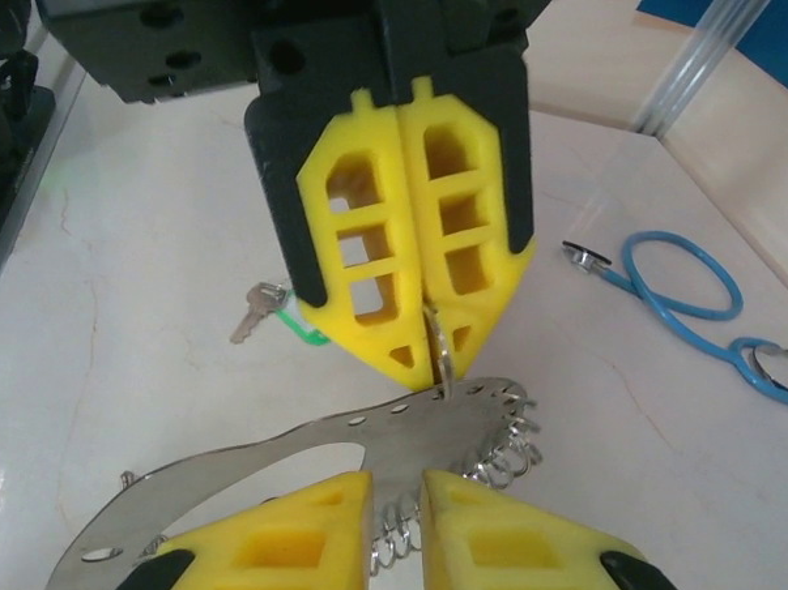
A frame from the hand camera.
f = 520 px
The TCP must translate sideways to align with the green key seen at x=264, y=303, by 3 inches to the left.
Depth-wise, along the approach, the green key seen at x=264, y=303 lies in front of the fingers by 9 inches.
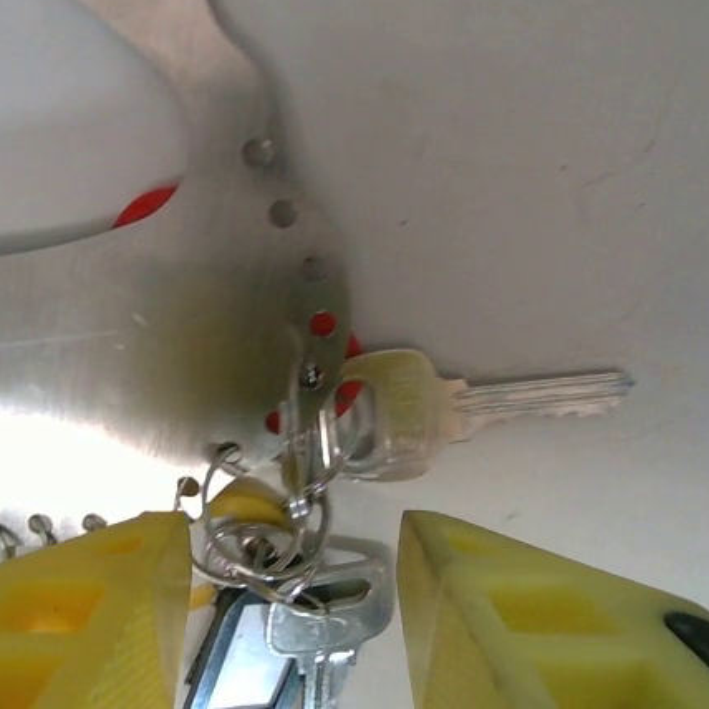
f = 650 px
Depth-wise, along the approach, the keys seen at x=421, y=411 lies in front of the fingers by 1 inch.
